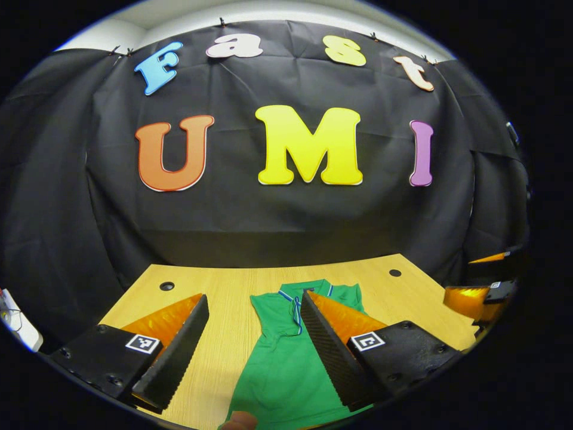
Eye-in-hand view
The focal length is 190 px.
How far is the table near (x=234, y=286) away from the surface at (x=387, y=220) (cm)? The table near (x=234, y=286) and the surface at (x=387, y=220) are 59.8 cm apart.
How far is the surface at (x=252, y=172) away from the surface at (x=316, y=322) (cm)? The surface at (x=252, y=172) and the surface at (x=316, y=322) are 52.3 cm apart.
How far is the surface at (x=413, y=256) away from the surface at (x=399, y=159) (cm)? The surface at (x=413, y=256) and the surface at (x=399, y=159) are 49.2 cm apart.
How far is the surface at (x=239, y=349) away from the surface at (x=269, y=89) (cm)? The surface at (x=239, y=349) and the surface at (x=269, y=89) are 82.0 cm apart.
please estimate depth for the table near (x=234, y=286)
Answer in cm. From the viewpoint of this photo, the table near (x=234, y=286) is 53.1 cm away.
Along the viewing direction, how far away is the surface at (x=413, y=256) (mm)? The surface at (x=413, y=256) has a depth from the camera of 730 mm.
